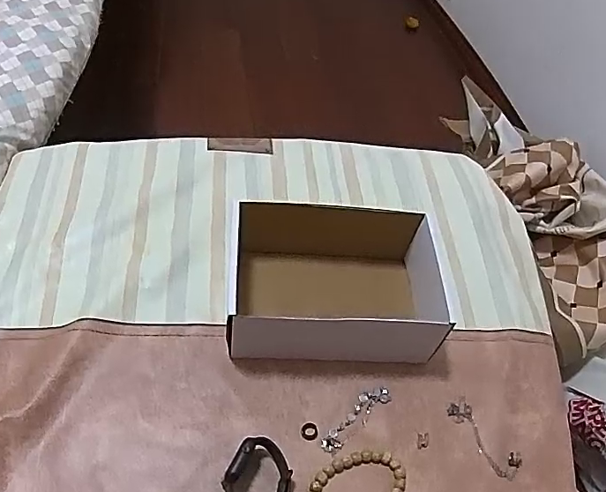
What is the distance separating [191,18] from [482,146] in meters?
1.111

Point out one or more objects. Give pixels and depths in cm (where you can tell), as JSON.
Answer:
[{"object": "wooden bead bracelet", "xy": [355, 482]}, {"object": "box", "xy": [340, 281], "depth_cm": 50.7}, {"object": "black watch", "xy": [258, 488], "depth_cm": 37.4}]

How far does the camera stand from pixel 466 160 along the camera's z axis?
65.3 cm

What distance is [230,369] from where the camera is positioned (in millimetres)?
435

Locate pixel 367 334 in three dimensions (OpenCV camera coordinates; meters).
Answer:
(0.052, 0.069, 0.424)

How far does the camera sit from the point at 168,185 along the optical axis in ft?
1.834

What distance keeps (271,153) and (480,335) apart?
298mm

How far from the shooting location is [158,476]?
1.205 ft

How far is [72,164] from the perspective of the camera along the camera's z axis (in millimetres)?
566

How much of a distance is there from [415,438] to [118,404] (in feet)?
0.804

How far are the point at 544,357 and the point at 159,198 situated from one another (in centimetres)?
41.9

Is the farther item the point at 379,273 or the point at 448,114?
the point at 448,114

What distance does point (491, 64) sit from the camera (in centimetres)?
154.1

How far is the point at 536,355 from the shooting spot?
49.0 cm

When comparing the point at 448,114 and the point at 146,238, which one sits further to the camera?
the point at 448,114

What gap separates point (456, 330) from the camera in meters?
0.493

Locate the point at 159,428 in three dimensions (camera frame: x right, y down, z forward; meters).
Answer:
(-0.111, 0.141, 0.392)

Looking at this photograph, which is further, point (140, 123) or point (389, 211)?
point (140, 123)
